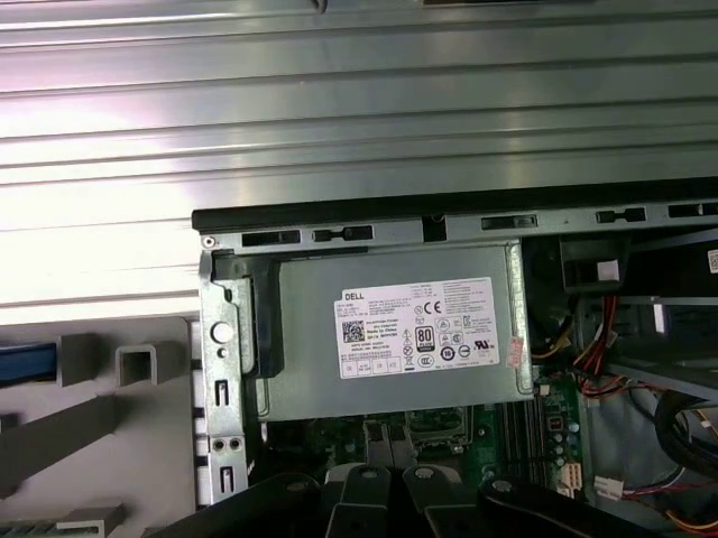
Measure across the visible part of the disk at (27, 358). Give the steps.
Actual span ≈ 2.4 cm
Edge pixels: (26, 345), (29, 381)
Span in the image = sqrt((29 - 26)^2 + (381 - 345)^2) = 36 px
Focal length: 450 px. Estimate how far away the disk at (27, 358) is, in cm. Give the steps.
Depth = focal length * actual span / span in the image = 450 * 2.4 / 36 = 30.0 cm
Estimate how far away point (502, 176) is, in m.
0.380
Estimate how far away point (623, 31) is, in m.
0.389
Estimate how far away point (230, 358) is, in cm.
19.7
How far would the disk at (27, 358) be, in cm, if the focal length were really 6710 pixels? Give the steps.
Depth = focal length * actual span / span in the image = 6710 * 2.4 / 36 = 447.3 cm
